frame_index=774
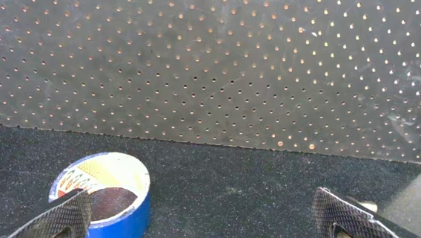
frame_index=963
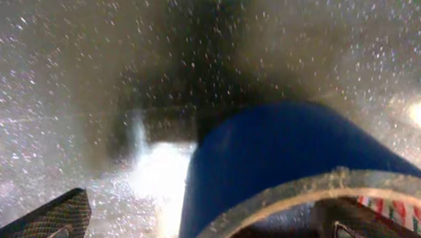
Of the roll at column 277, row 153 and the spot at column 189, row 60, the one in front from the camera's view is the roll at column 277, row 153.
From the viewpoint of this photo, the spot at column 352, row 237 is 7.8 cm away.
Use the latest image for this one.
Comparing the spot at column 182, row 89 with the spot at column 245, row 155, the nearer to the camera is the spot at column 245, row 155.
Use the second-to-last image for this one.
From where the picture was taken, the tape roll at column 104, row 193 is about 27.7 cm away.
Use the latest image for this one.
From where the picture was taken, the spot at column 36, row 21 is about 9.1 cm away.
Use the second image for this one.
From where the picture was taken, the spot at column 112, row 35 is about 9.3 cm away.
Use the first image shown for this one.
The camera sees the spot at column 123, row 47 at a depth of 31.5 cm.
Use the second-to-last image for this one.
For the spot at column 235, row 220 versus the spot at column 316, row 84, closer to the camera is the spot at column 235, row 220.
